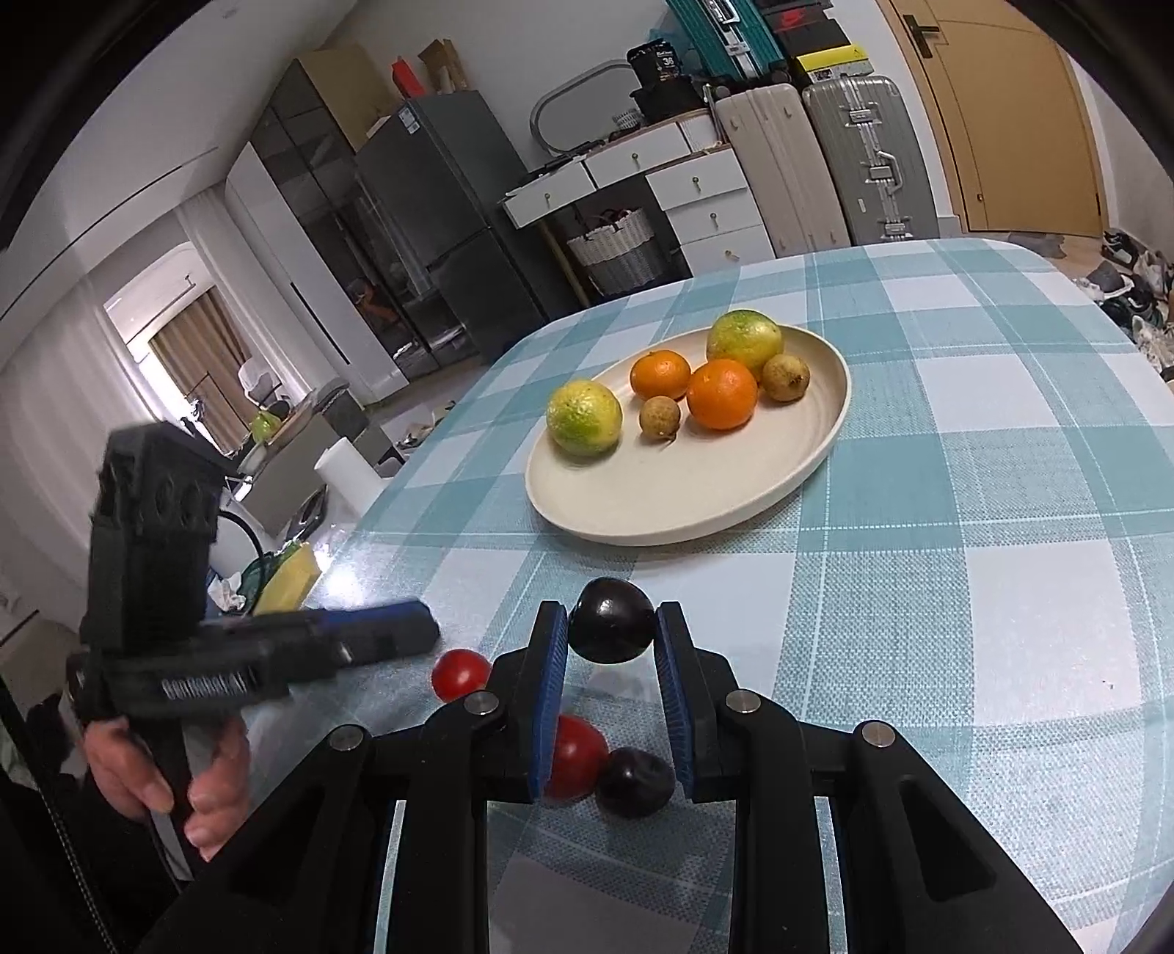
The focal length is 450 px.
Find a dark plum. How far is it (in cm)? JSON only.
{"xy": [612, 621], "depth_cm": 12.7}
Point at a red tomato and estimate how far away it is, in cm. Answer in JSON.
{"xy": [580, 755], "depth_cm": 15.1}
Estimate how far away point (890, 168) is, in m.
1.16
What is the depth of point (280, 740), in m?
0.25
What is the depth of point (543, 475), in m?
0.32
